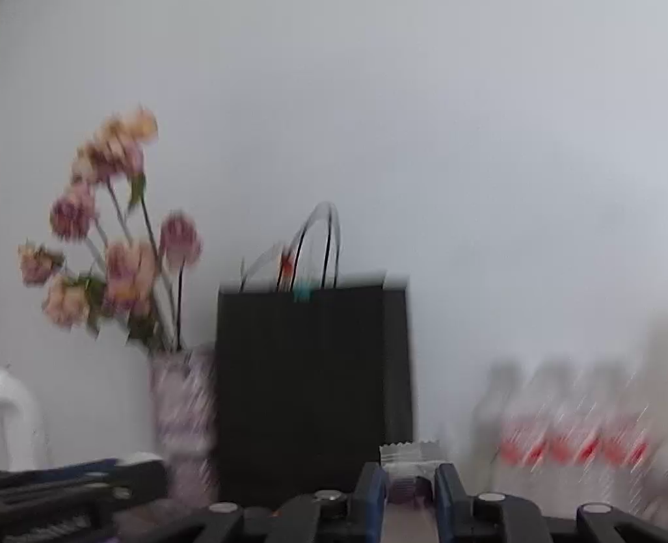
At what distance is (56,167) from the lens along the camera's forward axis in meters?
1.039

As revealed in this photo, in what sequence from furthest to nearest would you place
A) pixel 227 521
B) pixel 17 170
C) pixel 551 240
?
1. pixel 17 170
2. pixel 551 240
3. pixel 227 521

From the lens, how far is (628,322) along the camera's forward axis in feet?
1.658

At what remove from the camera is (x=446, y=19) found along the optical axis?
2.117 feet

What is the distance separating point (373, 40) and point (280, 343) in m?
0.476

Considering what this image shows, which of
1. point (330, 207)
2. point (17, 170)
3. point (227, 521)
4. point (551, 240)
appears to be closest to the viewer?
point (227, 521)

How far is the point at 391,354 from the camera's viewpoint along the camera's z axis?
537mm

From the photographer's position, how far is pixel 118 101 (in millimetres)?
944

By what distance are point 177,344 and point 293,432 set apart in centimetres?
21.9

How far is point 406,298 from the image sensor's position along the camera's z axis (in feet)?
1.958

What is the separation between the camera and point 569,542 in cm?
7.2

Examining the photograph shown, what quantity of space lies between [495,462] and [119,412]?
28.28 inches

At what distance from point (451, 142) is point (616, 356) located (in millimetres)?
353

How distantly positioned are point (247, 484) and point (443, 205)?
449 millimetres

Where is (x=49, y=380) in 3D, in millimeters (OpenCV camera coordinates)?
(-690, 220, 993)

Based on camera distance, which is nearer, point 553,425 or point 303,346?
point 553,425

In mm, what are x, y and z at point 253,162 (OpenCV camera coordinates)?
(-132, -178, 762)

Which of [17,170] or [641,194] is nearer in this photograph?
[641,194]

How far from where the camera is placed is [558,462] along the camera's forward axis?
477 millimetres

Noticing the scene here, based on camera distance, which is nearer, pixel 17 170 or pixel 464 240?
pixel 464 240

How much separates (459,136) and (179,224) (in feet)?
1.251

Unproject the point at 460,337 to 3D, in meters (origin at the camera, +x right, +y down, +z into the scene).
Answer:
(0.160, 0.082, 0.597)

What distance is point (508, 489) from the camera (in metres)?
0.501
